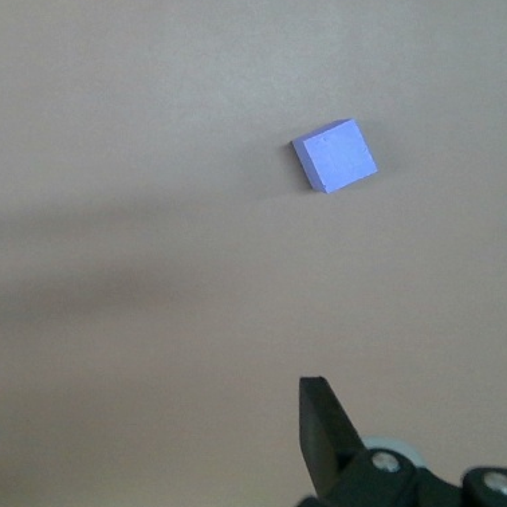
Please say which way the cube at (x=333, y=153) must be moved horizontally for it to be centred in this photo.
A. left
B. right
A.
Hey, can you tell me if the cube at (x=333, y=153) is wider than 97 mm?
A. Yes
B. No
B.
